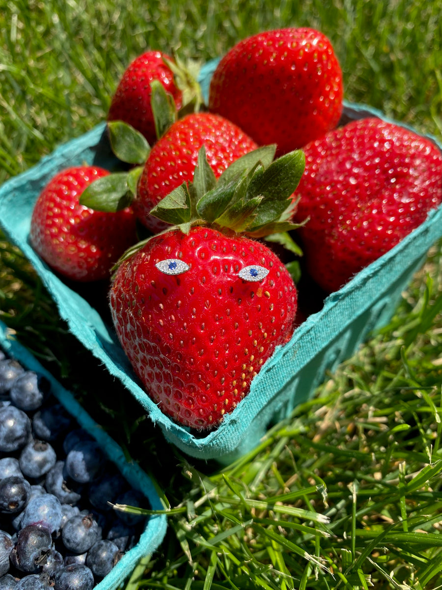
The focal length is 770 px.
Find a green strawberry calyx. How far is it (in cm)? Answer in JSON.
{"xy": [236, 197], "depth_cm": 20.1}
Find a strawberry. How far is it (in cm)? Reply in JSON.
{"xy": [210, 288], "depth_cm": 19.1}
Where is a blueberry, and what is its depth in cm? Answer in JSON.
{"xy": [31, 548], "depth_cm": 20.7}
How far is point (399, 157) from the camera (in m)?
0.232
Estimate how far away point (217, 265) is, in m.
0.193
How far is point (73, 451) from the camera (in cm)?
22.7
